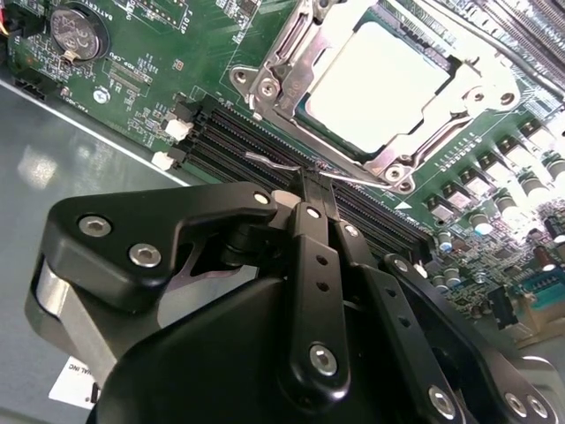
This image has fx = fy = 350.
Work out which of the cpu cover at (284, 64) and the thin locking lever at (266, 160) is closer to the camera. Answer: The cpu cover is in front.
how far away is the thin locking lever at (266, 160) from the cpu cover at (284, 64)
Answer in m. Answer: The distance is about 0.047 m.
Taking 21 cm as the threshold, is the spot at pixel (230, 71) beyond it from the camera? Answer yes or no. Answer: No
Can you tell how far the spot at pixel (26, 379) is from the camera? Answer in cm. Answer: Roughly 10.4 cm from the viewpoint.
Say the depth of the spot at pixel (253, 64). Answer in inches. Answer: Approximately 5.8 in.
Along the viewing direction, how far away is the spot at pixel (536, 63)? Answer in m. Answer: Roughly 0.128 m.
